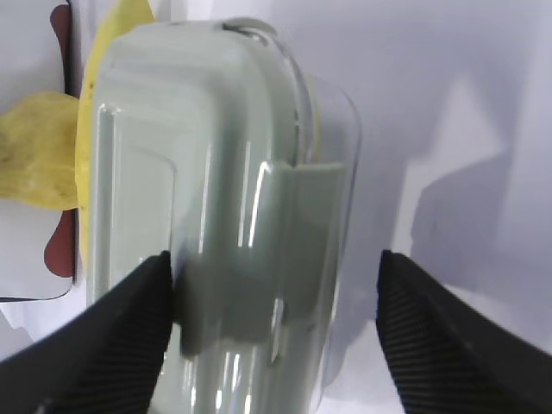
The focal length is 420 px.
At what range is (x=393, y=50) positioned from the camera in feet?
0.434

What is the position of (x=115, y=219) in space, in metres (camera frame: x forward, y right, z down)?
(0.141, -0.054, 0.009)

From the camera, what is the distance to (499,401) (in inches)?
2.40

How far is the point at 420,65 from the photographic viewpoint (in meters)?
0.127

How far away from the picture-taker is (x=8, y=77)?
0.909 ft

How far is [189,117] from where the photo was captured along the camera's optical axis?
0.335 ft

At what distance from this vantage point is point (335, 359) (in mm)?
161

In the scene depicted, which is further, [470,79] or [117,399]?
[470,79]

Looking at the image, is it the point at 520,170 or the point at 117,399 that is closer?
the point at 117,399

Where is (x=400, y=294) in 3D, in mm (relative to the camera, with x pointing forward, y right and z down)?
(102, 29, 25)

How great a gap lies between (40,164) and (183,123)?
0.173 metres

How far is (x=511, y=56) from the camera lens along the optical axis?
0.109 meters

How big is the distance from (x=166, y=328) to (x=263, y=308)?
31mm

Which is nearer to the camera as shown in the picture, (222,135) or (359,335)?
(222,135)

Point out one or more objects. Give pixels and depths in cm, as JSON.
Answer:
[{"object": "pear", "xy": [34, 159], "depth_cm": 23.7}, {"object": "banana", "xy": [120, 26], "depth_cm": 20.4}, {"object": "box", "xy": [216, 172], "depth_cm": 9.5}]

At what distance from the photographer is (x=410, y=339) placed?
9.7 cm

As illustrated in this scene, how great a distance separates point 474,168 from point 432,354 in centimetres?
5.6

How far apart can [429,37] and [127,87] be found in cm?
9.0
